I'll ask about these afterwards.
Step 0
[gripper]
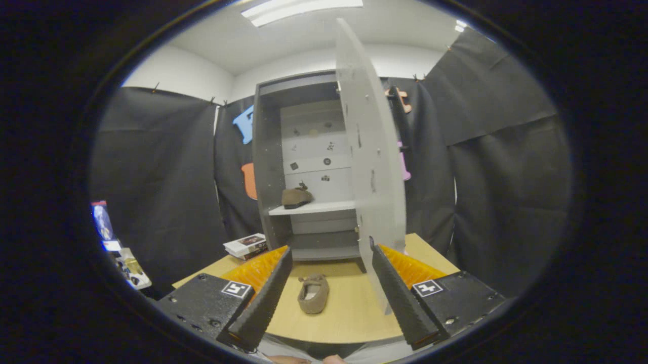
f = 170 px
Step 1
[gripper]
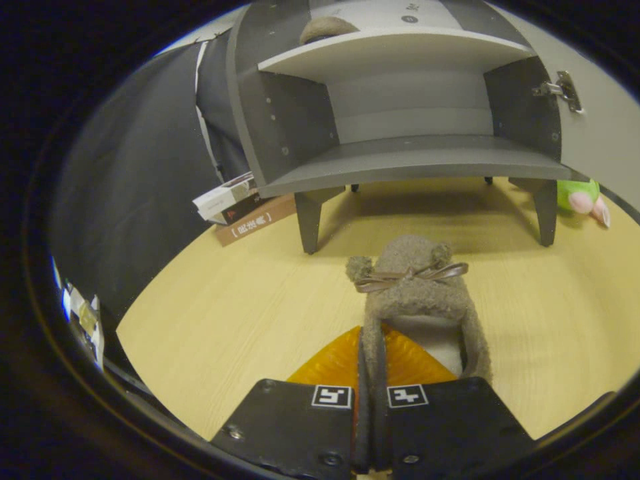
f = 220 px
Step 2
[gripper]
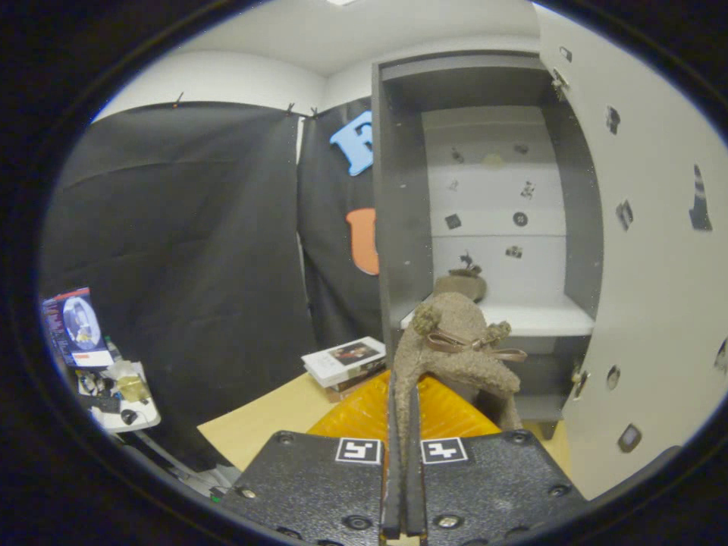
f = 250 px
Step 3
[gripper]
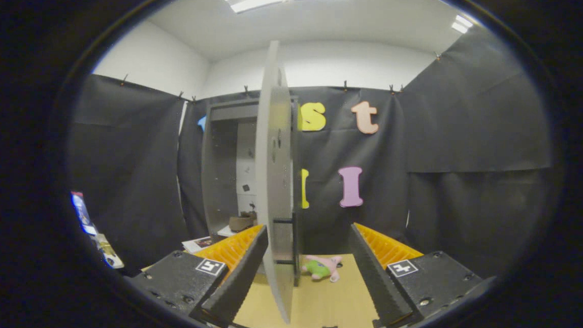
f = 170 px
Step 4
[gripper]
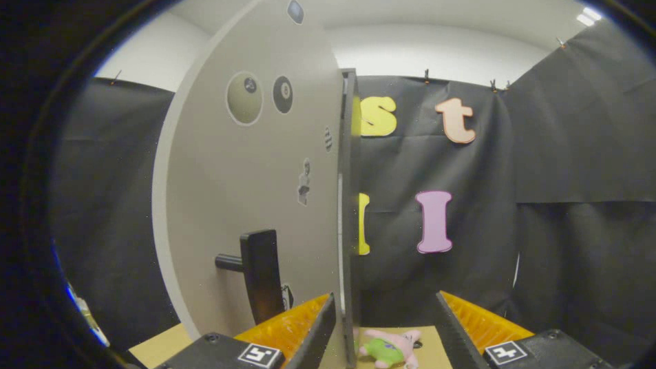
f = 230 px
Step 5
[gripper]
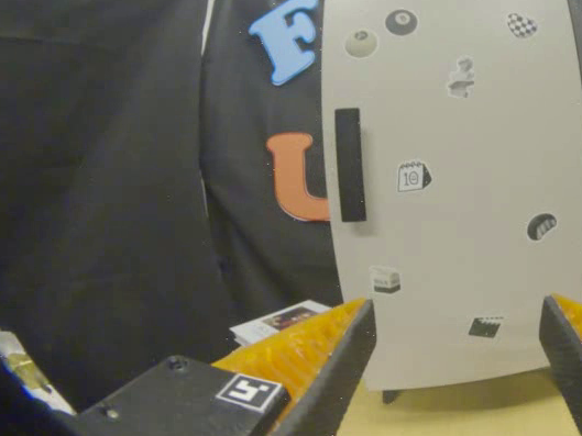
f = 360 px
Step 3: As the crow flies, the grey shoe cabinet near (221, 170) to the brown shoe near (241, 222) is 294 mm.
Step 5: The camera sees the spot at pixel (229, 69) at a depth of 1260 mm.
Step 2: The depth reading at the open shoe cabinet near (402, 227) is 470 mm.
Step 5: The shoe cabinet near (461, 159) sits 352 mm from the camera.
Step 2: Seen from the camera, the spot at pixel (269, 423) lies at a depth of 533 mm.
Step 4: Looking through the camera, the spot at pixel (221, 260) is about 155 mm away.
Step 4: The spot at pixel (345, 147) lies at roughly 428 mm from the camera.
